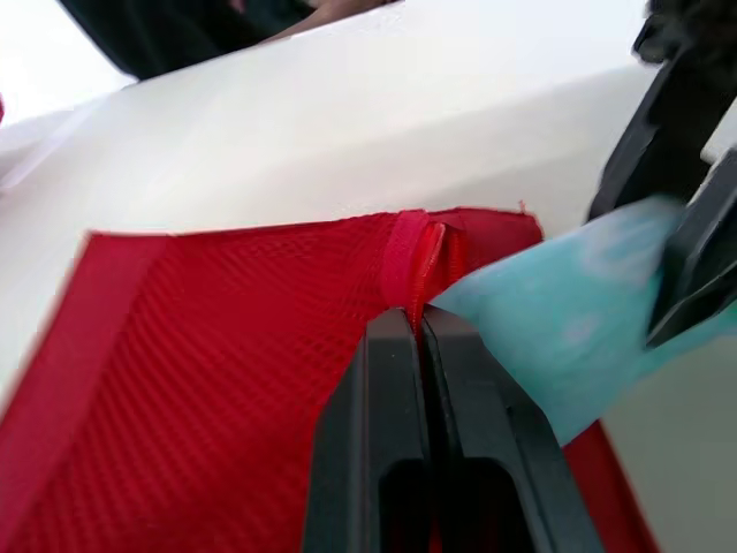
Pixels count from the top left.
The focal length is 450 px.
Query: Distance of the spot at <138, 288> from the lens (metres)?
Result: 0.175 metres.
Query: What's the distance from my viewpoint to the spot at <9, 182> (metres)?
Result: Close to 0.400 metres.
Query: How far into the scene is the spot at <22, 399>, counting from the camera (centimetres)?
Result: Looks like 16.5 centimetres.
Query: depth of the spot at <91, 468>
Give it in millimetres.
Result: Somewhere near 134 millimetres.
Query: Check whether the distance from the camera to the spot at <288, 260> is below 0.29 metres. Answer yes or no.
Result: yes
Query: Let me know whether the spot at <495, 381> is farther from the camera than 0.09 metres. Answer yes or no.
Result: no
